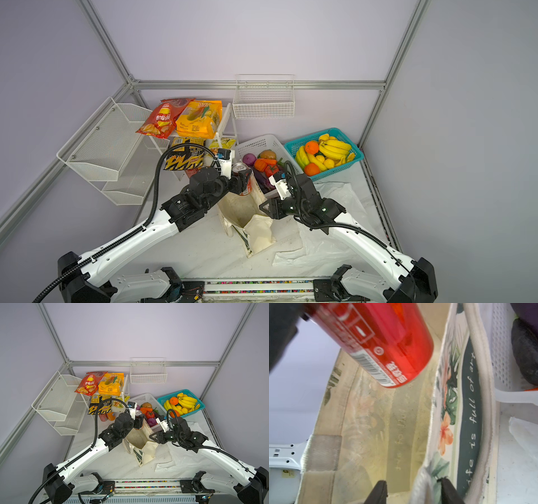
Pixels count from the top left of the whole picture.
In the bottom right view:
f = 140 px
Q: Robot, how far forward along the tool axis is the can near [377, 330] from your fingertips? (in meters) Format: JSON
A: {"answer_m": 0.033}
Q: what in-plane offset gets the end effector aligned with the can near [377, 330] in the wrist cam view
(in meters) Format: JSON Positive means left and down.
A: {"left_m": 0.018, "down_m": -0.086}
